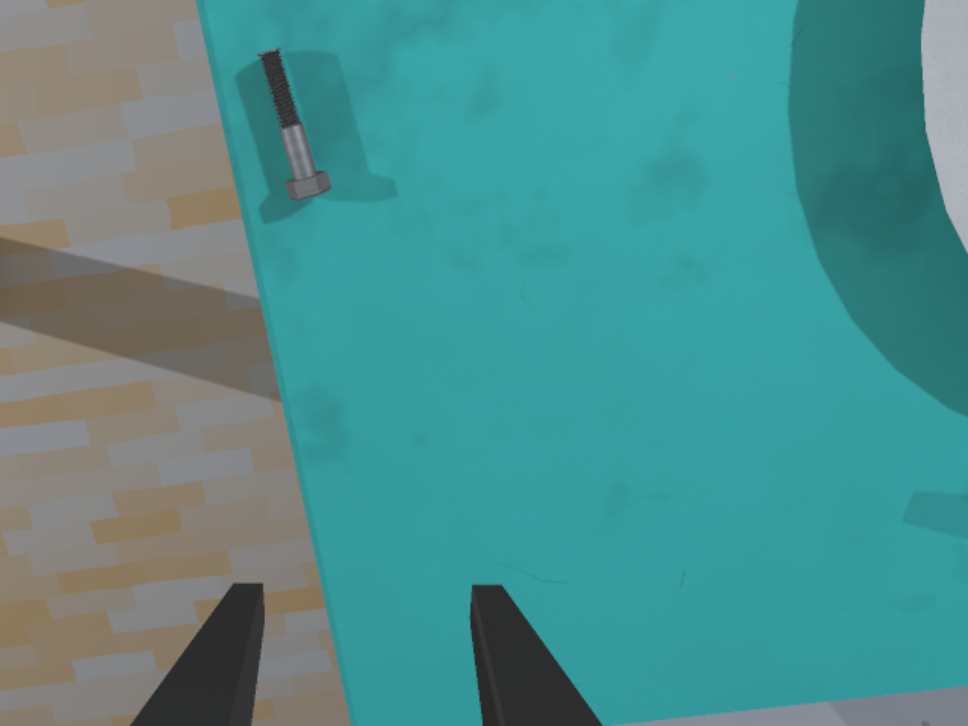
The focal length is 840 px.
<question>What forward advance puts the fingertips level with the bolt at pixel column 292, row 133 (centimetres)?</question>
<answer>around 6 centimetres</answer>
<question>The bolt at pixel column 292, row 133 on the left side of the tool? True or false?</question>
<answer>true</answer>
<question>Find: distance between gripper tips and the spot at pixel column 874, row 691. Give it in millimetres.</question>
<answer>around 166 millimetres</answer>
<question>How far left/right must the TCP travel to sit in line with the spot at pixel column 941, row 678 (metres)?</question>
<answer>0.15 metres right</answer>
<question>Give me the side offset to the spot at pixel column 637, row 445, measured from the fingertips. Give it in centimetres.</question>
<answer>6 centimetres right</answer>
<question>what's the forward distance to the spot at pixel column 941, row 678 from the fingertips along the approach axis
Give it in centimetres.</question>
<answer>around 6 centimetres</answer>
